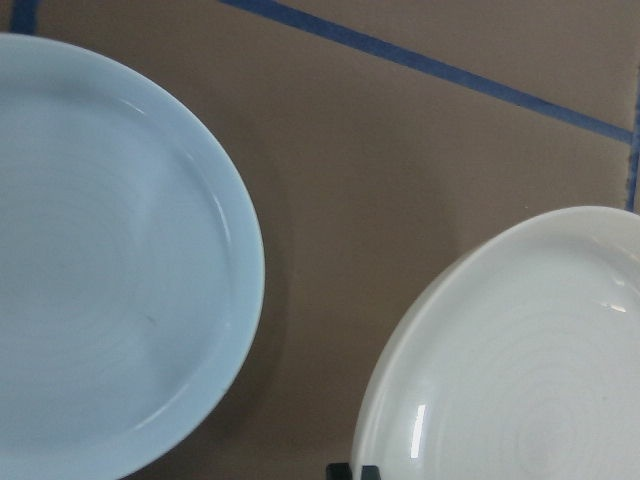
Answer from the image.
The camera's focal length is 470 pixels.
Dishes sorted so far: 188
How far from the camera would you say the spot at (488, 146) is? (in mm)
Answer: about 299 millimetres
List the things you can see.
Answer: light blue plate, white plate, brown surface, blue lines, dark gripper tips
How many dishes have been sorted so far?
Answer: 188 dishes
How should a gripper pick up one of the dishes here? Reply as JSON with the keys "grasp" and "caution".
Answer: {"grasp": "pinch the rim with one finger on each side", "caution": "grip gently and keep it level, as it may be slippery or breakable"}
Let me know the depth of the spot at (402, 97). (in mm)
Answer: about 275 millimetres
So how far away from us is the bluish plate at (111, 271) in this picture? (in mm)
Answer: about 208 millimetres
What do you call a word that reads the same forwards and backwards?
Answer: a palindrome
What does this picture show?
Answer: Two round plates, one light blue and one white, are on a brown surface marked with blue lines, with the dark tips of what looks like a gripper at the bottom edge.
Estimate, in the real 3D scene, the distance from the spot at (69, 381) to the bluish plate at (111, 271). (in mm)
Answer: about 50 millimetres
